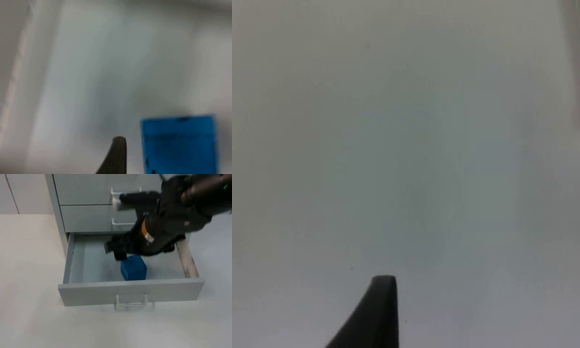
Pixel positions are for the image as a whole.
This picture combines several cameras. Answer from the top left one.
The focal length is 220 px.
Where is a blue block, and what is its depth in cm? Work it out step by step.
Location: (178, 143)
Edge pixels: (142, 148), (216, 144)
Apparent span = √((216 − 142)² + (148 − 144)²) = 74 px
Physical span ≈ 5.4 cm
Distance = focal length × physical span ÷ apparent span = 220 × 5.4 ÷ 74 = 16.1 cm
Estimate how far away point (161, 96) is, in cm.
23.0
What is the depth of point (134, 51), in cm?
23.0
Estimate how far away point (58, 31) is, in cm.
24.1
